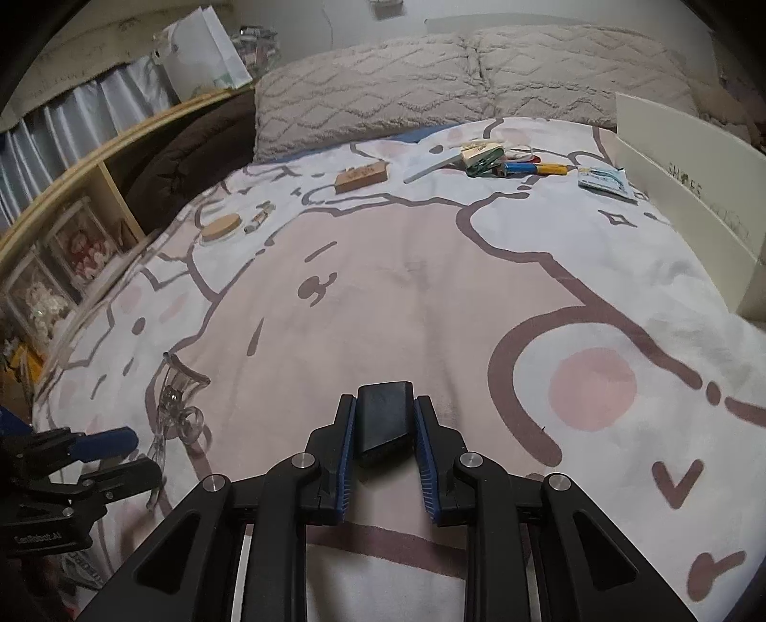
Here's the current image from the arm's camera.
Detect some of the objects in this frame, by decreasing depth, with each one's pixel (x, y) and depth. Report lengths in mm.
- dark brown blanket: [220, 141]; 591 mm
- beige pillow: [393, 86]; 550 mm
- round wooden lid: [223, 225]; 373 mm
- brown wooden block: [351, 179]; 369 mm
- yellow and blue pen: [505, 168]; 272 mm
- blue and white packet: [613, 181]; 220 mm

